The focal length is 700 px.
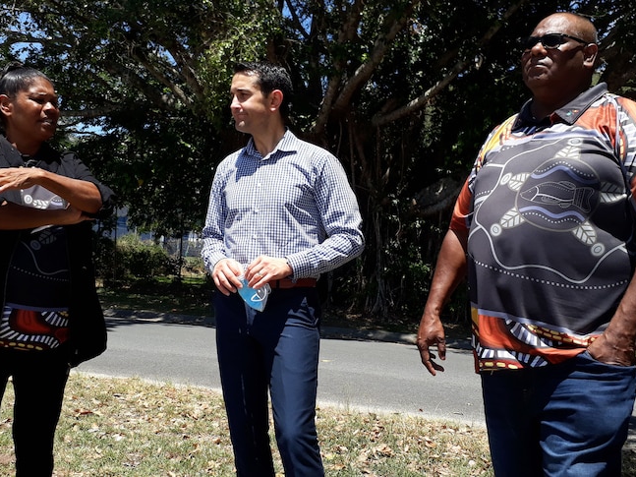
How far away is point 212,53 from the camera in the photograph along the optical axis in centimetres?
1115

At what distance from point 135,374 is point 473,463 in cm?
418

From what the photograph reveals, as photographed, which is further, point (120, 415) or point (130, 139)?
point (130, 139)

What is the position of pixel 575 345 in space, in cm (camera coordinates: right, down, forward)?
(74, 31, 199)

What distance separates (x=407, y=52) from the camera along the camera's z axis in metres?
14.0

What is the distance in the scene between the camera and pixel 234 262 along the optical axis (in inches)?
105

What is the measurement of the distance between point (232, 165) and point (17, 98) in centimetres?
87

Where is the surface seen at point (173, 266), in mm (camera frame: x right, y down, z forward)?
(-5159, 983, 25134)

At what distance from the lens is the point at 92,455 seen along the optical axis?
4.12 metres

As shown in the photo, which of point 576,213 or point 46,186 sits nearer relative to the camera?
point 576,213

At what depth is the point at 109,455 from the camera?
4.12 meters

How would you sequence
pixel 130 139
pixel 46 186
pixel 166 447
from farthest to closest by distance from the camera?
1. pixel 130 139
2. pixel 166 447
3. pixel 46 186

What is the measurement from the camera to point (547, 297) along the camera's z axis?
2031mm

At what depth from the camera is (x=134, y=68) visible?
15910mm

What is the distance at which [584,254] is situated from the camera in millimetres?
2003

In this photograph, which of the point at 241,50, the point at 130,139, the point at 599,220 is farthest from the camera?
the point at 130,139

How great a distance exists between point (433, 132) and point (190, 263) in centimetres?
1627

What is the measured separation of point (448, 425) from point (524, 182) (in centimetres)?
343

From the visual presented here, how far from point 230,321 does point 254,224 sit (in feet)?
1.26

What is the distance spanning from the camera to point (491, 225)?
2.19m

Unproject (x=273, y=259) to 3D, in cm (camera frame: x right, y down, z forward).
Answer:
(-16, 8, 256)

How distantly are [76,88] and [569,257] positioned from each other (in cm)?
1386

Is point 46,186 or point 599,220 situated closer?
point 599,220
